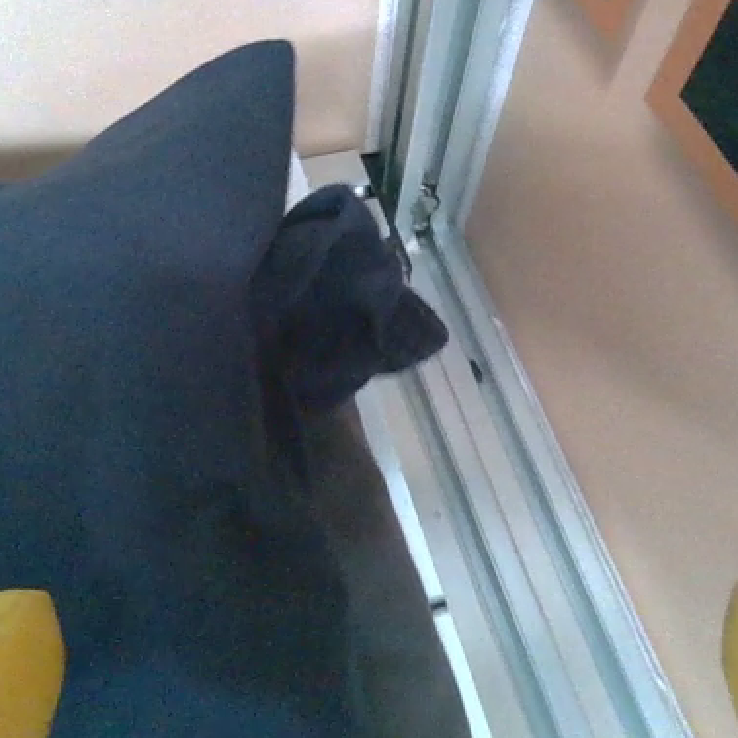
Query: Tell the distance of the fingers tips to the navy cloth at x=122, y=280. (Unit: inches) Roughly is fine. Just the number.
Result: 4
